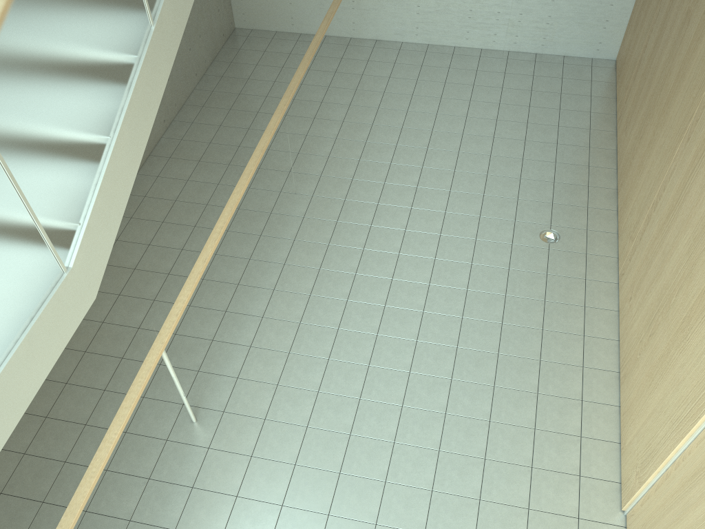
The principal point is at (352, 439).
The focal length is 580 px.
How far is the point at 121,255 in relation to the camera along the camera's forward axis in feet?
17.3

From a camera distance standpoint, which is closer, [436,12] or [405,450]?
[405,450]

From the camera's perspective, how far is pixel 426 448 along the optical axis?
4154mm

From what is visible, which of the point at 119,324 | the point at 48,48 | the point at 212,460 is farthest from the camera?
the point at 119,324

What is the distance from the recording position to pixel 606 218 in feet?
17.7

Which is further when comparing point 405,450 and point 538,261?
point 538,261

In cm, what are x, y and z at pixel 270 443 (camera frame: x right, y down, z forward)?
(-59, 3, 420)

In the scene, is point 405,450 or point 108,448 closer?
point 108,448

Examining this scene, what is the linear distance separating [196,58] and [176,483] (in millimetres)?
5371

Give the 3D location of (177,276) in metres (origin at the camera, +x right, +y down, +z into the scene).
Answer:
(-1.54, -1.43, 5.13)

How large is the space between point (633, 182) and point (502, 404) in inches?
97.1

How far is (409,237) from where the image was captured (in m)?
5.31

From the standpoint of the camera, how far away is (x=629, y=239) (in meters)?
4.85

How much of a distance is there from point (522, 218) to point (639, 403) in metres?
2.40

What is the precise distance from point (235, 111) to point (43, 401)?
4034 mm

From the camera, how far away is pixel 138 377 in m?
3.46

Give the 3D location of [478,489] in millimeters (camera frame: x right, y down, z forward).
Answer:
(854, 338, 3973)

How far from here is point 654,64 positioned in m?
5.07

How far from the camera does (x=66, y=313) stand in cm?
284

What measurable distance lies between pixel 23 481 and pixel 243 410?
1598mm

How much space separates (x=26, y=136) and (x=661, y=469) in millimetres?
3564

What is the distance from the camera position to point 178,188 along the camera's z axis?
578 centimetres

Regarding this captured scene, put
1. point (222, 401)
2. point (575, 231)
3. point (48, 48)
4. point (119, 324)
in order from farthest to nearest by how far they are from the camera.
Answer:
point (575, 231) > point (119, 324) > point (222, 401) > point (48, 48)
